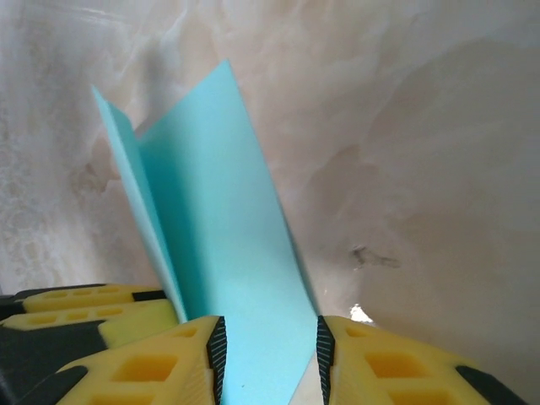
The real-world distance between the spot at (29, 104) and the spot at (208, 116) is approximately 20 cm.
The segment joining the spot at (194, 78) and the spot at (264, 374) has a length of 12 cm.
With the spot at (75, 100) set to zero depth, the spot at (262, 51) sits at -9 cm.
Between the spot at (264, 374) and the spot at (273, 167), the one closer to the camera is the spot at (273, 167).
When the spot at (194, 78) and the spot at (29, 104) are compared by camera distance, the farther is the spot at (29, 104).
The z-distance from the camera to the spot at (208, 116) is 12 cm.
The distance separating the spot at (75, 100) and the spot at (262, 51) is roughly 15 cm.
